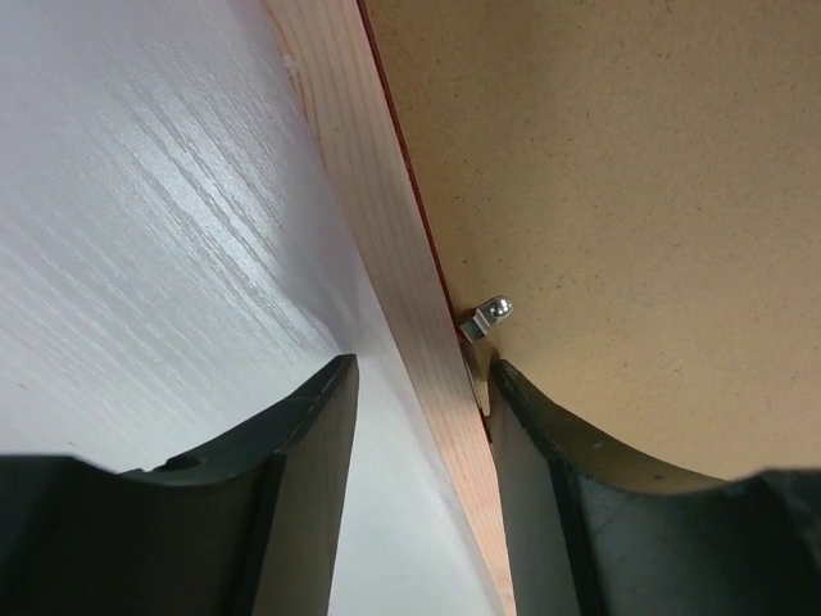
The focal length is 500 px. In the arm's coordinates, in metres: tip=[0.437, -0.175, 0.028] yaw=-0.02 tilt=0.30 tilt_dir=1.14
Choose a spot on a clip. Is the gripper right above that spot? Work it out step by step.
Clip: at (485, 317)
Where the gripper would land: (420, 373)
Gap right in the picture ≈ 0.017 m
Gap up in the picture ≈ 0.023 m
Picture right, in the arm's axes = (cos(yaw), sin(yaw)) = (cos(-0.02), sin(-0.02)) = (1.000, -0.020)
Picture up, in the arm's axes = (-sin(yaw), cos(yaw)) = (0.020, 1.000)
Move = gap right * picture right + gap up * picture up = 0.017 * (1.000, -0.020) + 0.023 * (0.020, 1.000) = (0.017, 0.023) m
New position = tip + move = (0.437, -0.175) + (0.017, 0.023) = (0.454, -0.152) m
Distance to move = sqrt(0.017^2 + 0.023^2) = 0.029 m
Lined up (within 0.02 m)? 0.029 >= 0.02, so no
